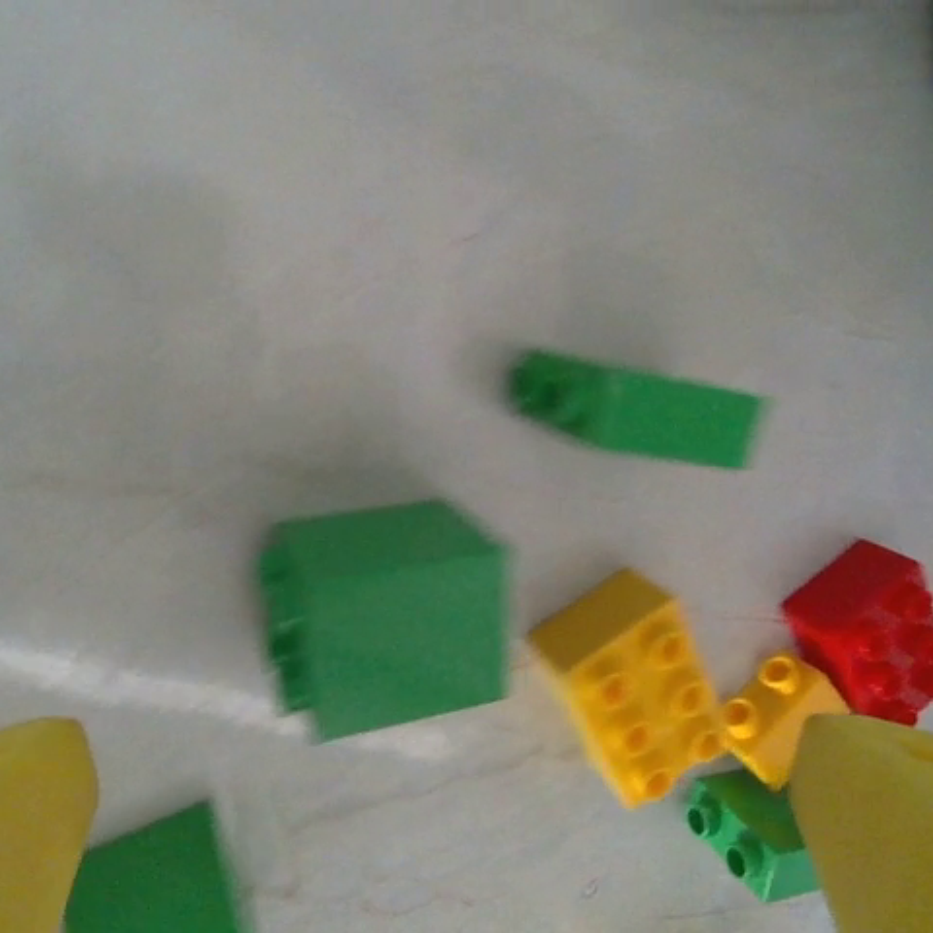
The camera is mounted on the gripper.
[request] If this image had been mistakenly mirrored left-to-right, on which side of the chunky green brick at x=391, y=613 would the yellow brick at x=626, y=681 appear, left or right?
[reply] left
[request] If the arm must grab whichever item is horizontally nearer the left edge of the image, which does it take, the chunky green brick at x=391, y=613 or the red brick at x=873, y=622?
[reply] the chunky green brick
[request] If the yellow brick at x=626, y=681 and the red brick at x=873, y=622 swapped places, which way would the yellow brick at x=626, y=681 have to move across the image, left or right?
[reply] right
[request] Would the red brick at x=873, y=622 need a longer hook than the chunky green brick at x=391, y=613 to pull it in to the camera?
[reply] yes
